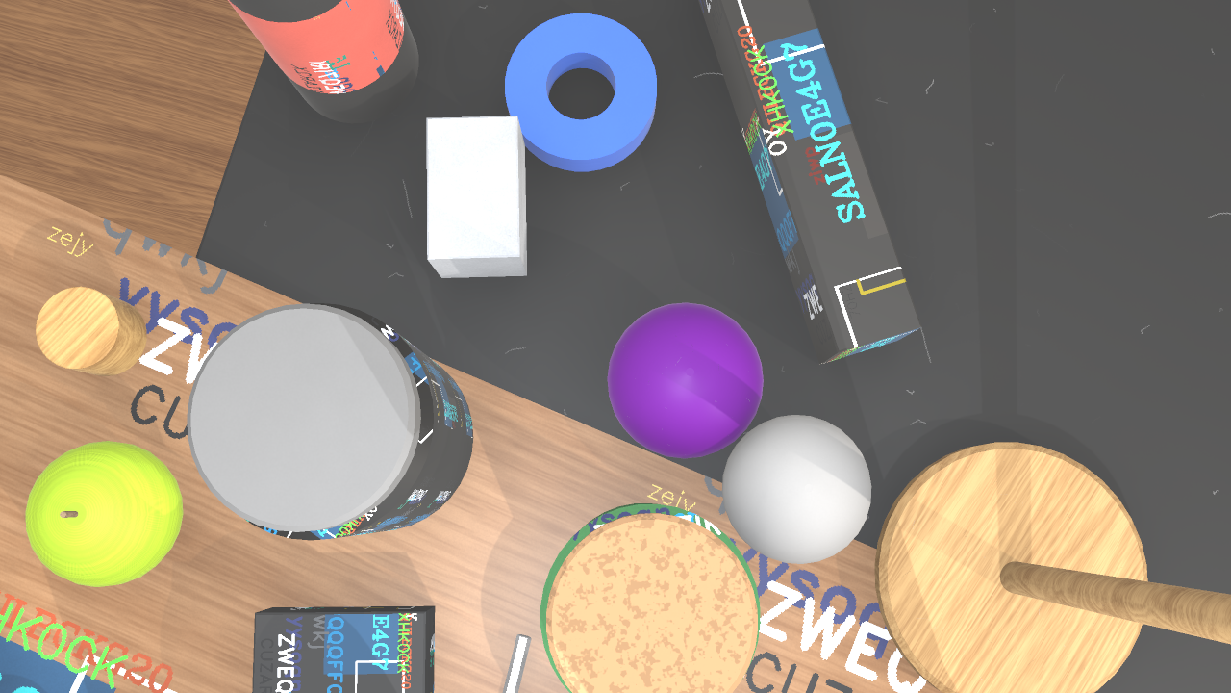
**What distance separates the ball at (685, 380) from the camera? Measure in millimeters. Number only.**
457

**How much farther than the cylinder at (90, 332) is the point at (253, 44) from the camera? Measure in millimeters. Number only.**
1022

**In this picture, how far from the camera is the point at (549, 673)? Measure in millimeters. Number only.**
504

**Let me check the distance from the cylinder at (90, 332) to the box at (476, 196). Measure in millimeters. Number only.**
176

